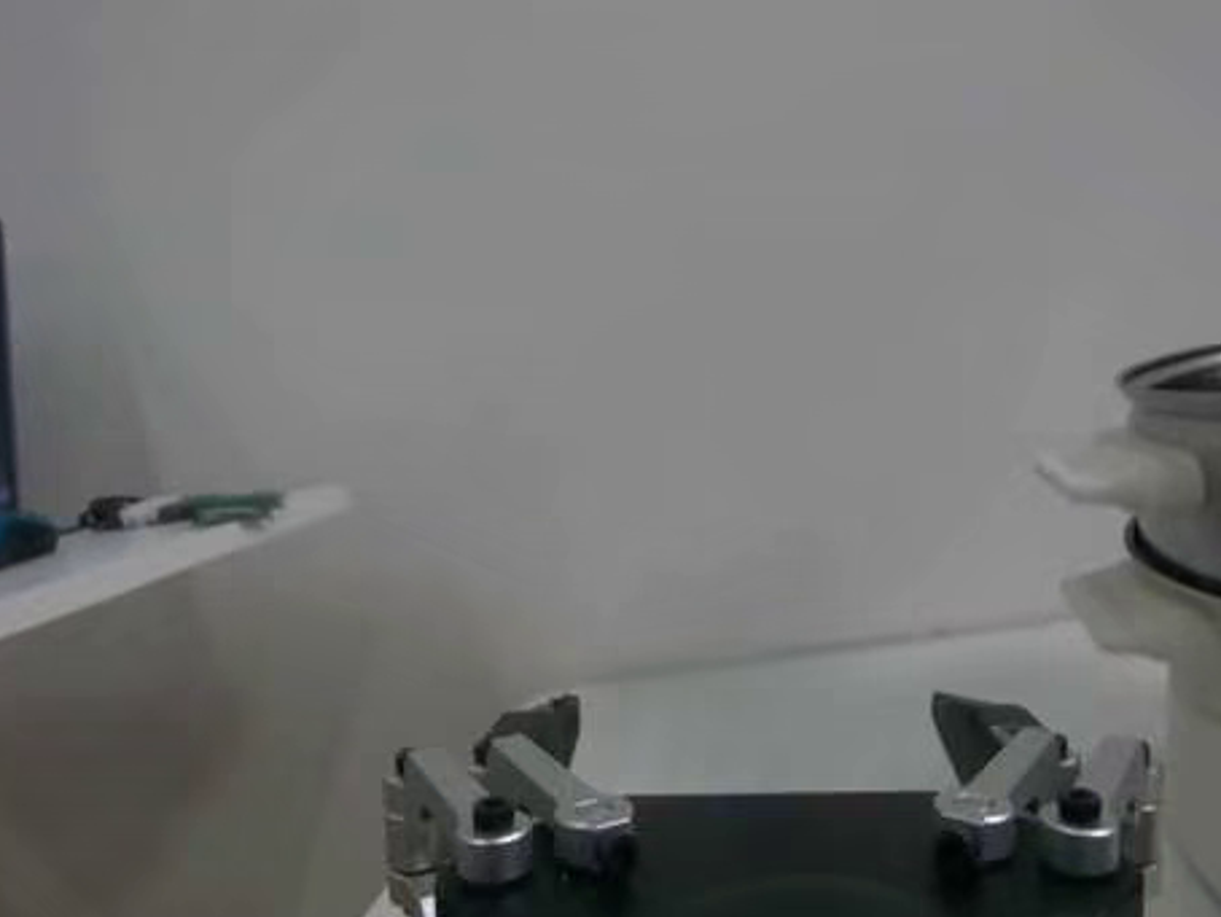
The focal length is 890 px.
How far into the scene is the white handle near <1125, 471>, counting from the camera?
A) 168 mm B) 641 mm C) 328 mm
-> C
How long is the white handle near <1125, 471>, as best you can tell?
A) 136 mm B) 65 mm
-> B
